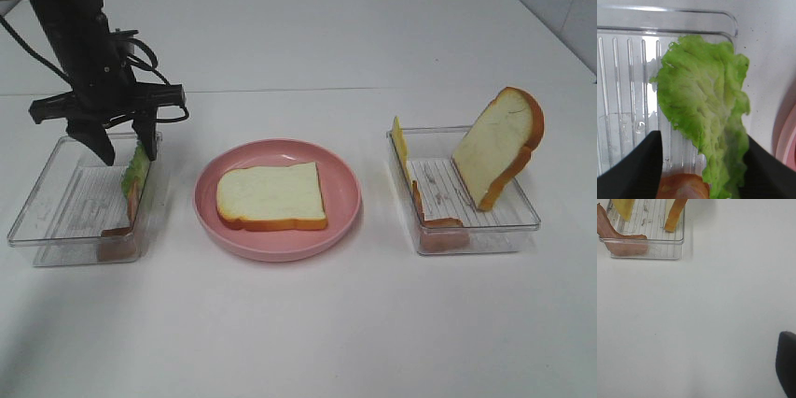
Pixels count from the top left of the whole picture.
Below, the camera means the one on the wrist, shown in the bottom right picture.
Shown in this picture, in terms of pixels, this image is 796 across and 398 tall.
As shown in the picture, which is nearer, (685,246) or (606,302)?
(606,302)

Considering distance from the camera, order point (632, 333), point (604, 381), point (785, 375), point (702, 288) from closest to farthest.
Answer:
1. point (785, 375)
2. point (604, 381)
3. point (632, 333)
4. point (702, 288)

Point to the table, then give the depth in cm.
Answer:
(718, 326), 36.6 cm

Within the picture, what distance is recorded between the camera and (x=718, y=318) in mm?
372

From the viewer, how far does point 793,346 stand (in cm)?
10.8

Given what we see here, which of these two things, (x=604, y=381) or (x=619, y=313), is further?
(x=619, y=313)

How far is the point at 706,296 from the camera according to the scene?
391 millimetres

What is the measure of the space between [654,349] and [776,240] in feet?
0.96

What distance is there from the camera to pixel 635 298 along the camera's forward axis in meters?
0.38

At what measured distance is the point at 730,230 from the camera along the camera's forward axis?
0.47 m

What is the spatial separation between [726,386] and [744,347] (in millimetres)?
58

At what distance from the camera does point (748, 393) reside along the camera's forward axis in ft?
1.05

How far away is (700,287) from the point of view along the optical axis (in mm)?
400

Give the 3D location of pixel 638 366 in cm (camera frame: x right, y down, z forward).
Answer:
(-7.4, 8.6, 32.7)

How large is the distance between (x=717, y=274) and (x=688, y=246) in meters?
0.08

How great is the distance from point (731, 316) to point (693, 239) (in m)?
0.17

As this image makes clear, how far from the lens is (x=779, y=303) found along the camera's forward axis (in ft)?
1.29

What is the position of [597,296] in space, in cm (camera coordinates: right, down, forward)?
(-14.8, -0.3, 37.6)
